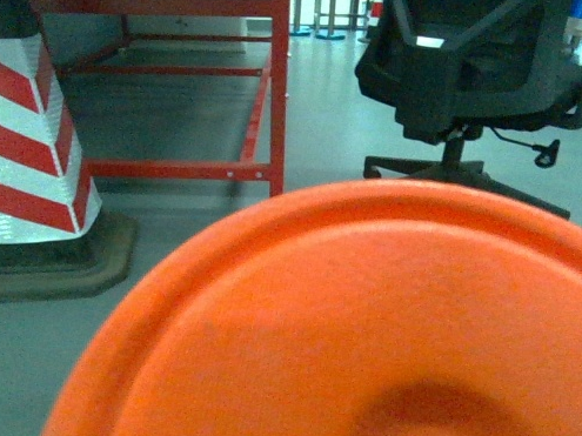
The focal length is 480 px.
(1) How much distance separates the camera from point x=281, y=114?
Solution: 1244mm
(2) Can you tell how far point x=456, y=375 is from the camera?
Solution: 85mm
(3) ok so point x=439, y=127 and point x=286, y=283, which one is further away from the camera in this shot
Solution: point x=439, y=127
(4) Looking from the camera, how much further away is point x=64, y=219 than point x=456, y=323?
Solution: 928mm
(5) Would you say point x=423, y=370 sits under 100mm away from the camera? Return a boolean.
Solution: true
